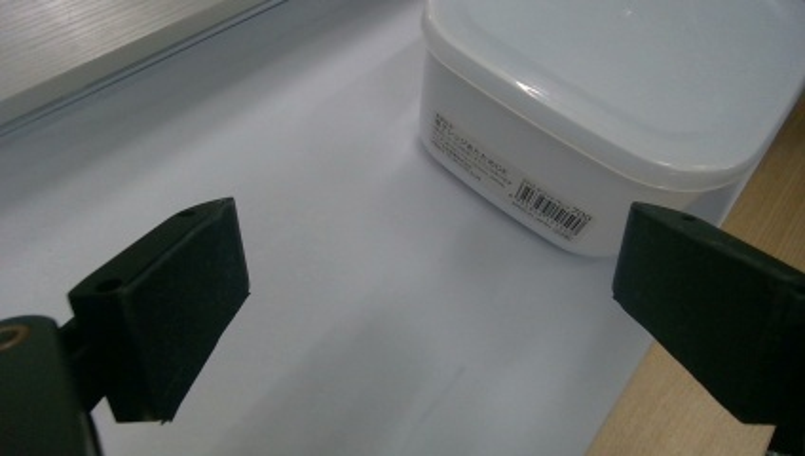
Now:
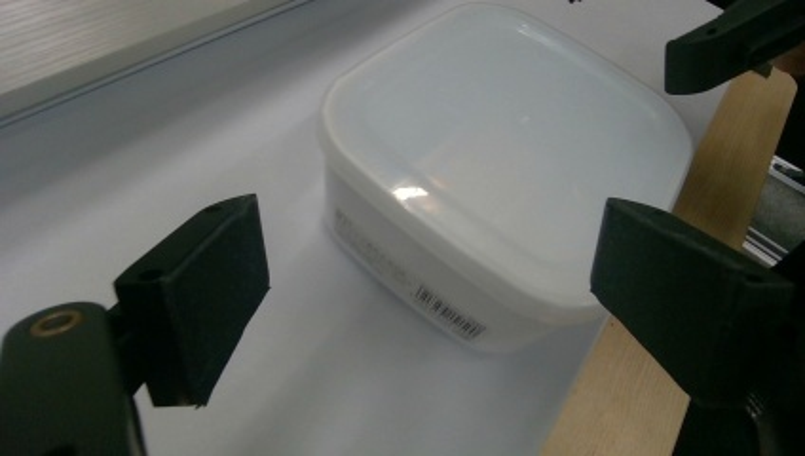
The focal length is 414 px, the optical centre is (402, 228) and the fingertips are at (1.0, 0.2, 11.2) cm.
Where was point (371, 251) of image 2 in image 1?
[470, 154]
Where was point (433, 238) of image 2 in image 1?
[543, 113]
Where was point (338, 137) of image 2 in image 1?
[445, 26]
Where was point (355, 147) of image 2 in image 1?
[462, 34]
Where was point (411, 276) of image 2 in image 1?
[512, 171]
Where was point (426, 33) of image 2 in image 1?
out of view
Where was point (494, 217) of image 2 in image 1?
[604, 92]
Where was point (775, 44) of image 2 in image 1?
out of view
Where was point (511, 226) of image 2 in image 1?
[622, 99]
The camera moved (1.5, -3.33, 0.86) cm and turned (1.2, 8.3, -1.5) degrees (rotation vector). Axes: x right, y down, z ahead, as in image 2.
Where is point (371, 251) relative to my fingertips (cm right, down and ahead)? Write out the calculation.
In image 1: (470, 154)
Lens distortion: small
With the camera's turn undone = (470, 154) rotated by (-1.2, -8.3, 1.5) degrees = (411, 165)
Shift in y = 165 - 251 = -86 px
Pixels from centre = 165 - 228 = -63 px
Depth = (focal length * move down - pixels from centre * move ahead) / shift = (414 * (-3.33) - (-63) * 0.86) / (-86) = (-1378.62 - (-54.18)) / (-86) = -1324.44 / (-86) = 15.4 cm
Right of the camera = (x - centre x) * depth / focal length = (371 - 402) * 15.4 / 414 = -1.2 cm
Down from the camera = (y - centre y) * depth / focal length = (251 - 228) * 15.4 / 414 = 0.9 cm
From the fingertips = (right, down, depth) - fingertips = (-1.2, 0.9, 15.4) - (1.0, 0.2, 11.2) = (-2.2, 0.7, 4.2) cm
Between the fingers? no
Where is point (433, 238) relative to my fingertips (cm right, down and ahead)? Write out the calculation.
In image 1: (543, 113)
Lens distortion: small
With the camera's turn undone = (543, 113) rotated by (-1.2, -8.3, 1.5) degrees = (481, 129)
Shift in y = 129 - 238 = -109 px
Pixels from centre = 129 - 228 = -99 px
Depth = (focal length * move down - pixels from centre * move ahead) / shift = (414 * (-3.33) - (-99) * 0.86) / (-109) = (-1378.62 - (-85.14)) / (-109) = -1293.48 / (-109) = 11.9 cm
Right of the camera = (x - centre x) * depth / focal length = (433 - 402) * 11.9 / 414 = 0.9 cm
Down from the camera = (y - centre y) * depth / focal length = (238 - 228) * 11.9 / 414 = 0.3 cm
From the fingertips = (right, down, depth) - fingertips = (0.9, 0.3, 11.9) - (1.0, 0.2, 11.2) = (-0.1, 0.1, 0.7) cm
Between the fingers? maybe
